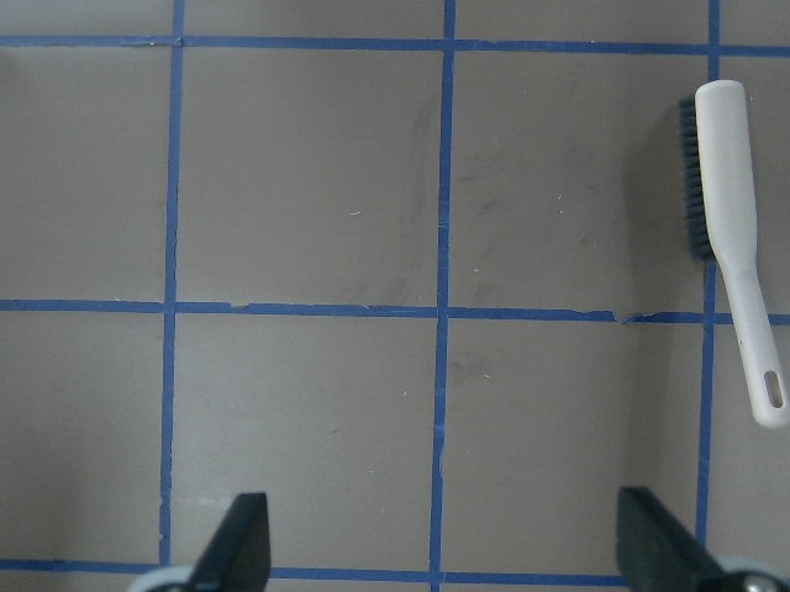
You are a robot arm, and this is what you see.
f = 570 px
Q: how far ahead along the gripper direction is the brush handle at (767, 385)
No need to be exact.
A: About 0.27 m.
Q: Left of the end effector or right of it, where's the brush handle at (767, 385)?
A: Right.
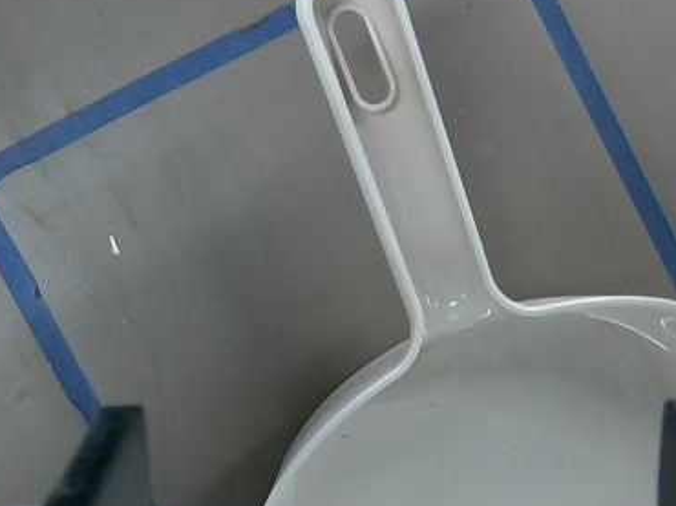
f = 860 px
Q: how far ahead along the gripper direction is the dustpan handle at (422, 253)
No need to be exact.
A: About 0.18 m.
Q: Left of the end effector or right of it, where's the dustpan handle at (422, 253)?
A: Right.
